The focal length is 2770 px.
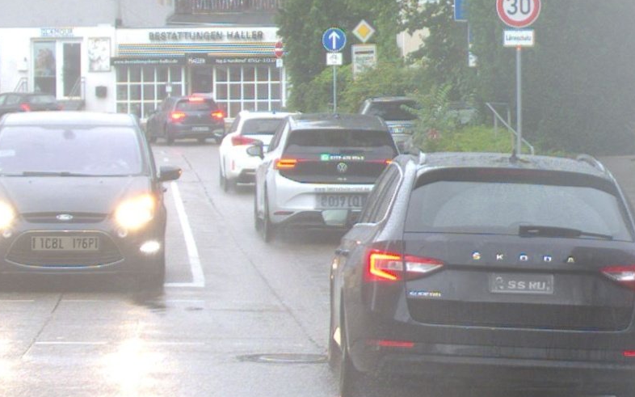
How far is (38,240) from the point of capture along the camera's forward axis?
24.8 meters

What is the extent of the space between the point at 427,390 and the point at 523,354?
512 millimetres

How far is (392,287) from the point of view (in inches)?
549

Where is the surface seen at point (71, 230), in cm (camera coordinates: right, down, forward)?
(-219, 28, 2489)

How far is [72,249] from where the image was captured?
2513cm

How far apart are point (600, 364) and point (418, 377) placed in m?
0.92

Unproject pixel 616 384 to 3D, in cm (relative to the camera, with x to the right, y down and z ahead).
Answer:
(151, 93, 1393)

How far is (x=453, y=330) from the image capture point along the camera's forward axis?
13.8 metres

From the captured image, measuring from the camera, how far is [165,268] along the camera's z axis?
2501cm

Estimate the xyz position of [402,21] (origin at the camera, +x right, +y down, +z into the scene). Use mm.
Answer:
(2018, -4164, 65685)

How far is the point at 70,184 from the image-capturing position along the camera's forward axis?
25242 mm

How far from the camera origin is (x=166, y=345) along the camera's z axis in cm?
1917

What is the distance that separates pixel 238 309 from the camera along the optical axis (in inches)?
878

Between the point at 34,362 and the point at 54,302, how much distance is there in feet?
16.7

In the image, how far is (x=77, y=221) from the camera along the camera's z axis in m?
24.8
